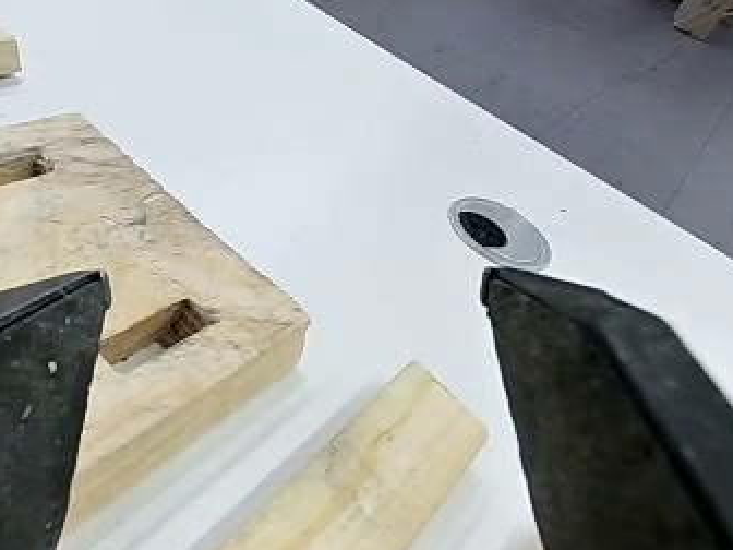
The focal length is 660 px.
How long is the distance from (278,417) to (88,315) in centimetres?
13.7

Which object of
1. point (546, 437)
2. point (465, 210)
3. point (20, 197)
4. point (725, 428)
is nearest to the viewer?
point (725, 428)

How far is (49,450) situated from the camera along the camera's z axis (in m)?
0.079

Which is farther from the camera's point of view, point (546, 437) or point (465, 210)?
point (465, 210)

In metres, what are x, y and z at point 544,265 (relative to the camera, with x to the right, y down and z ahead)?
(0.091, -0.005, 0.354)

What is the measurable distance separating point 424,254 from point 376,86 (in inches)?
6.62

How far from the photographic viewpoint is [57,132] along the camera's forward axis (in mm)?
249

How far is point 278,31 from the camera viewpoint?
17.72 inches

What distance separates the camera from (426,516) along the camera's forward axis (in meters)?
0.189

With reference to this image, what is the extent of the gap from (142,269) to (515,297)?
151mm

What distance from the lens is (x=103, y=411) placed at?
169mm

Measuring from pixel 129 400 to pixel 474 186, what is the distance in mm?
264

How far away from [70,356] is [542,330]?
61mm

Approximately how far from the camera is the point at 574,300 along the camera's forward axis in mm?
83

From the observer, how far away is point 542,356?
8.5cm

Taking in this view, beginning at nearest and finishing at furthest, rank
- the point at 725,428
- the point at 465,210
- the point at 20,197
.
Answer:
the point at 725,428
the point at 20,197
the point at 465,210

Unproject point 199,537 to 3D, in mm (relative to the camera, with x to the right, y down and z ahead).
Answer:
(-46, 72, 181)

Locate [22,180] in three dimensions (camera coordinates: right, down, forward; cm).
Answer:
(-12.0, -3.3, 22.1)

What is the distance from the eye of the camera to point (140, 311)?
0.199 metres

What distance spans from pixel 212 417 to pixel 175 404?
25 millimetres

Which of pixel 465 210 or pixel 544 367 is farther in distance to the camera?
pixel 465 210

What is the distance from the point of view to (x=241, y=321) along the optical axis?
210 millimetres

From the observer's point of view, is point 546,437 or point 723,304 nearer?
point 546,437
